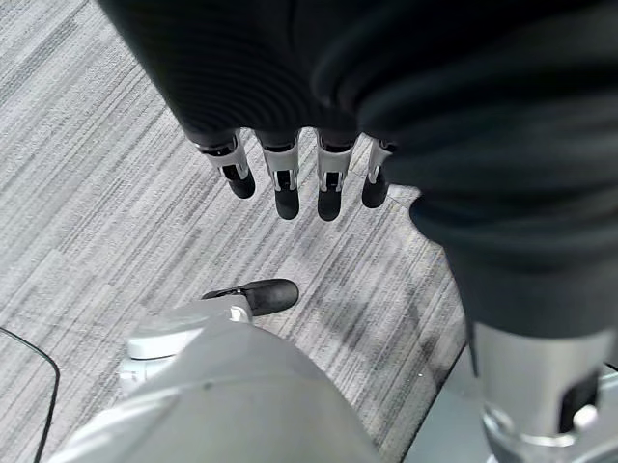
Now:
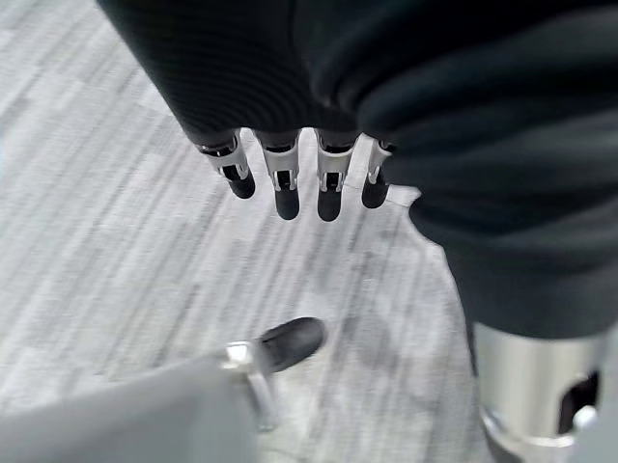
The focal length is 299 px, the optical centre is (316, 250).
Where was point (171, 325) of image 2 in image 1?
[174, 259]
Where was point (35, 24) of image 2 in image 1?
out of view
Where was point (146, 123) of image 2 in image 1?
hidden
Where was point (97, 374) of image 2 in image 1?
[107, 284]
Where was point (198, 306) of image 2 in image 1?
[199, 249]
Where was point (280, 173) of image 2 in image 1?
on the gripper
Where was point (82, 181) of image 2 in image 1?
[122, 120]
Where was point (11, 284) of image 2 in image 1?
[48, 194]
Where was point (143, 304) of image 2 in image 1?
[155, 236]
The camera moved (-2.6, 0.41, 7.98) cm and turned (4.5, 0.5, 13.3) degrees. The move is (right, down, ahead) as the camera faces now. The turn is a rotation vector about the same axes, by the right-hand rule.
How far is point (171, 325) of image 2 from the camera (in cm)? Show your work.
Same point in image 1: (174, 259)
Lens distortion: small
With the camera's turn undone = (174, 259) rotated by (-4.5, -0.5, -13.3) degrees = (178, 316)
Shift in y = 316 - 325 = -9 px, too small to triangulate
Depth ≈ 45.5 cm
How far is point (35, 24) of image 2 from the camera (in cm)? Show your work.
Same point in image 1: out of view, so can't triangulate
Depth ≈ 54.1 cm
